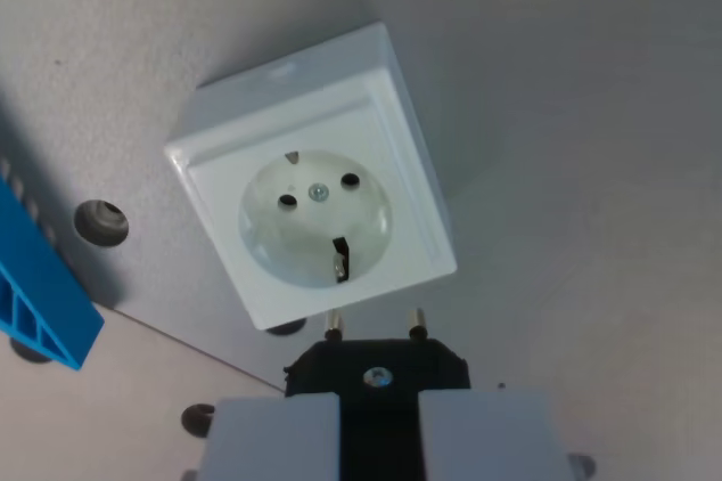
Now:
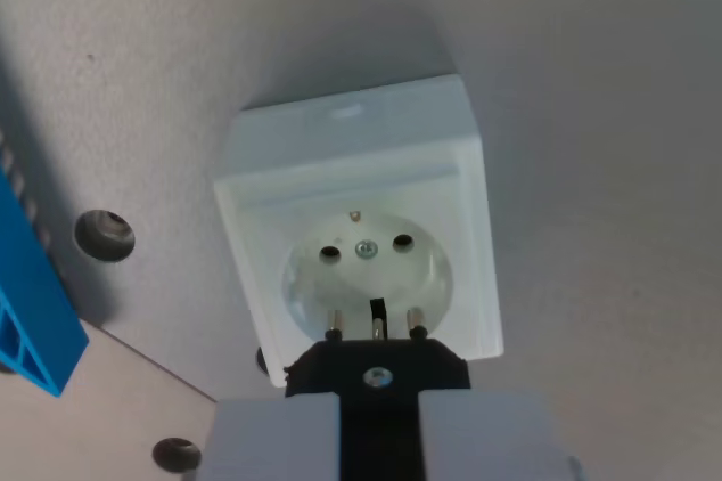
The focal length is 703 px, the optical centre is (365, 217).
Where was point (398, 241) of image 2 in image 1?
[345, 180]
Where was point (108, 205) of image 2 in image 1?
[99, 195]
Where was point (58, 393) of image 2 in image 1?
[78, 367]
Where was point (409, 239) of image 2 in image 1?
[356, 178]
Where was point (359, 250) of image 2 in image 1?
[312, 194]
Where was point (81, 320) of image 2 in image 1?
[94, 304]
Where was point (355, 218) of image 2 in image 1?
[293, 160]
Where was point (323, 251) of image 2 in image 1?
[281, 200]
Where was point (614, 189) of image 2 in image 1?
[552, 107]
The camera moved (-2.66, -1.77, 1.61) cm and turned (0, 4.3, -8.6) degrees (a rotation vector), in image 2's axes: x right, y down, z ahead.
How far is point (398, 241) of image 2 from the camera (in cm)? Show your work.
Same point in image 1: (345, 180)
Lens distortion: small
With the camera's turn undone = (345, 180) rotated by (0, -4.3, 8.6) degrees = (298, 173)
Shift in x = 298 - 398 = -100 px
Pixels from centre = 298 - 365 = -67 px
Depth = (focal length · move right - pixels from centre · move ahead) / shift = (703 · (-2.66) - (-67) · 1.61) / (-100) = (-1869.98 - (-107.87)) / (-100) = -1762.11 / (-100) = 17.6 cm
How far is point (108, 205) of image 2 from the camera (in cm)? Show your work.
Same point in image 1: (99, 195)
Lens distortion: small
With the camera's turn undone = (99, 195) rotated by (0, -4.3, 8.6) degrees = (44, 149)
Shift in x = 44 - 108 = -64 px
Pixels from centre = 44 - 365 = -321 px
Depth = (focal length · move right - pixels from centre · move ahead) / shift = (703 · (-2.66) - (-321) · 1.61) / (-64) = (-1869.98 - (-516.81)) / (-64) = -1353.17 / (-64) = 21.1 cm
